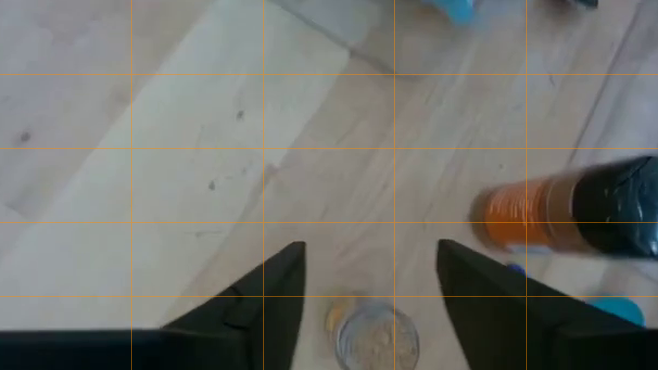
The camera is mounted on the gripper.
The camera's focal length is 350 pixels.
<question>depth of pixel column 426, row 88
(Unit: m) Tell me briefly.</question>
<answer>Pixel column 426, row 88 is at a depth of 0.240 m.</answer>
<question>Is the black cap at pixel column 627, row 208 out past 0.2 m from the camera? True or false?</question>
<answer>False</answer>
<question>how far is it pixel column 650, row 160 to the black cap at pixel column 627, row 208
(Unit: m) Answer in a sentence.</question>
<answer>The black cap at pixel column 627, row 208 lies at a distance from pixel column 650, row 160 of about 0.024 m.</answer>
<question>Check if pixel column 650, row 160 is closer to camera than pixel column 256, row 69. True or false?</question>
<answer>True</answer>
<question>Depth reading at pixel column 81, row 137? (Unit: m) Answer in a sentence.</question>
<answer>From the viewpoint of this photo, pixel column 81, row 137 is 0.199 m away.</answer>
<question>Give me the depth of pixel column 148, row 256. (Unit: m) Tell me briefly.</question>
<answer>The depth of pixel column 148, row 256 is 0.196 m.</answer>
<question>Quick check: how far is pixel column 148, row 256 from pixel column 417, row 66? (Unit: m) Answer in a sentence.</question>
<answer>A string stretched from pixel column 148, row 256 to pixel column 417, row 66 would measure 0.207 m.</answer>
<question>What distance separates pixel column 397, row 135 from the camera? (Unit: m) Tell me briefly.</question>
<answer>Pixel column 397, row 135 is at a depth of 0.232 m.</answer>
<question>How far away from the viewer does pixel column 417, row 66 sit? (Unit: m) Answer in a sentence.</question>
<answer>From the lens, pixel column 417, row 66 is about 0.242 m away.</answer>
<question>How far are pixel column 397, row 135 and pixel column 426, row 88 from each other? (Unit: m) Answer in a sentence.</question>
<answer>Pixel column 426, row 88 lies at a distance from pixel column 397, row 135 of about 0.040 m.</answer>
